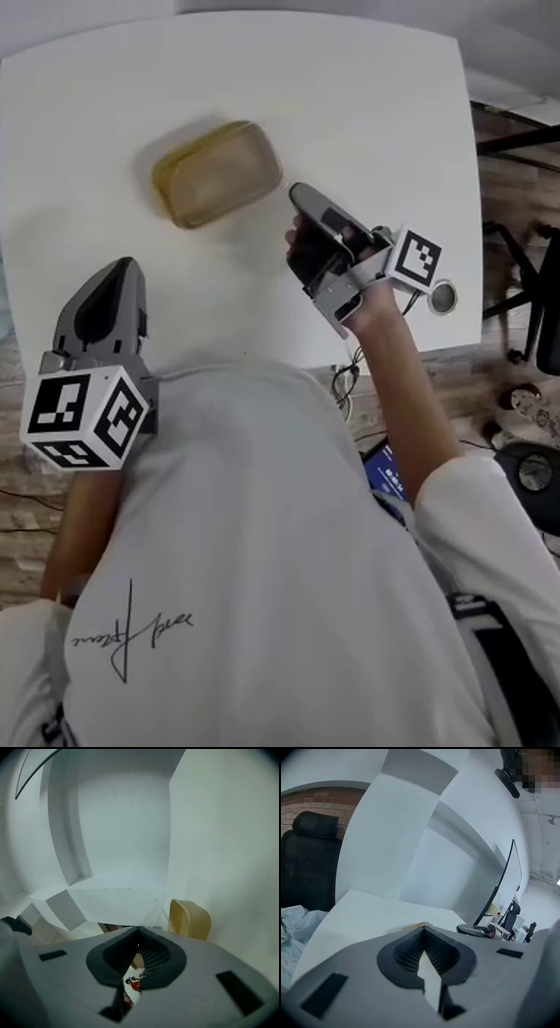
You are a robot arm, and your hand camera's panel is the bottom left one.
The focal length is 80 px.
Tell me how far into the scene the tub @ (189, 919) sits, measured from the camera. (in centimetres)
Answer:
11.4 centimetres
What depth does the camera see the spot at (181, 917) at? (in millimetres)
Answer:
209 millimetres
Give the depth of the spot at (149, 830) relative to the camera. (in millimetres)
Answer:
435 millimetres
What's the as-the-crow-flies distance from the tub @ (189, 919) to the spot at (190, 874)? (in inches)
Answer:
4.7 inches
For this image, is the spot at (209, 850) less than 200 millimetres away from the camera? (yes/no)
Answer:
Yes
